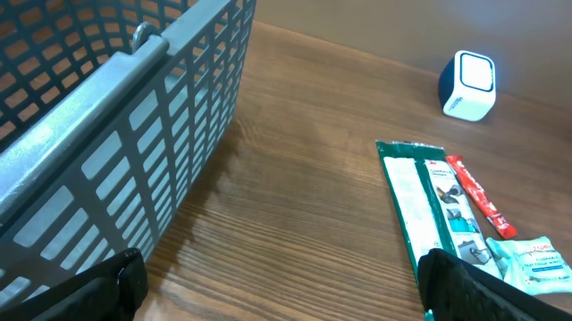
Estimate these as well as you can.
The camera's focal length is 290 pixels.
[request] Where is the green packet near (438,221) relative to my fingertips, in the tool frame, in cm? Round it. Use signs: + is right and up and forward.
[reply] [23, -20, 28]
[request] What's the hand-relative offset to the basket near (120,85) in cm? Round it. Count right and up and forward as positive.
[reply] [-8, 5, 6]
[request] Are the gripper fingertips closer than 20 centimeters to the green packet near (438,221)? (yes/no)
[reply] no
